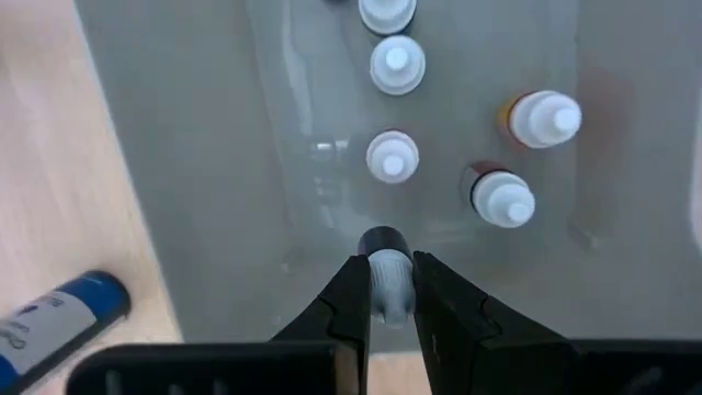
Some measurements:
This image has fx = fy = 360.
### depth check: the spot at pixel (256,356) vs the spot at pixel (211,187), which is farther
the spot at pixel (211,187)

### Out of the spot at pixel (408,140) and the grey tray at (197,165), which is closer in?
the spot at pixel (408,140)

### Could you check which is nearer to the camera, the spot at pixel (58,175) or the spot at pixel (677,288)?
the spot at pixel (677,288)

### Distance, the spot at pixel (58,175) to the grey tray at (197,165)? Measure in mm.
79 millimeters

### The spot at pixel (251,223) — depth? Measure in mm.
176 millimeters

### I need the actual distance from the spot at pixel (211,187) to the spot at pixel (677,288), not the on-screen one. Measure in mm.
219 millimeters

### Quick one: depth of the spot at pixel (75,119)? Measure in mm.
172 millimeters

